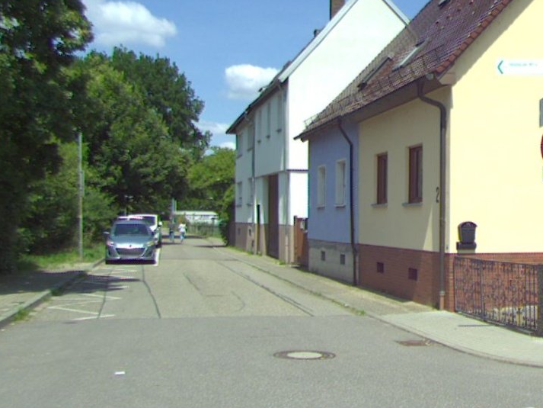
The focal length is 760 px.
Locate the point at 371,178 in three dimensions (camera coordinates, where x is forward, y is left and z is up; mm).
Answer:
(18918, -2515, 628)

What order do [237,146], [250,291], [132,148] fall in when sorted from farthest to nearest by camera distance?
[132,148] > [237,146] > [250,291]

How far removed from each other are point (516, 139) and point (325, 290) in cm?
647

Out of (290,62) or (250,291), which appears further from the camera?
(290,62)

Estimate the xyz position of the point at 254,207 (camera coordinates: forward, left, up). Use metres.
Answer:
(37.41, 0.68, -0.18)

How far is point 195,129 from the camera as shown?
77.9m

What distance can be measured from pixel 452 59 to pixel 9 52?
10.5 meters

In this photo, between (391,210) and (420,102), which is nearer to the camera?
(420,102)

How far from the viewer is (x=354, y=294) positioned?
57.1 feet

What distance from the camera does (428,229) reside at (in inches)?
593

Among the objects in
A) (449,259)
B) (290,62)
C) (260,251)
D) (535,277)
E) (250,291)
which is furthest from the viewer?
(260,251)

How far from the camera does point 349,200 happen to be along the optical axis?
67.9 ft

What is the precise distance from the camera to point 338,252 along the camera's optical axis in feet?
72.4

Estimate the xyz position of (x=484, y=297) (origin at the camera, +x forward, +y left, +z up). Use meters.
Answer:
(12.60, -3.65, -1.56)

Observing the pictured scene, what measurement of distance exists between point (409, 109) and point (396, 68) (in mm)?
2649

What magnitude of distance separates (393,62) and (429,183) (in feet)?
20.1

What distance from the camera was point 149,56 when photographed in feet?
251

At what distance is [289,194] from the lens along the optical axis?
2937 cm

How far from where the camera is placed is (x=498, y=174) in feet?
46.1

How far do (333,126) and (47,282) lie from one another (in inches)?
338

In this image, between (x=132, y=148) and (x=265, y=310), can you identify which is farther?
(x=132, y=148)

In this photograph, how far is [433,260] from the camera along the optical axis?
48.3 feet

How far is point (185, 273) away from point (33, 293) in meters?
8.31
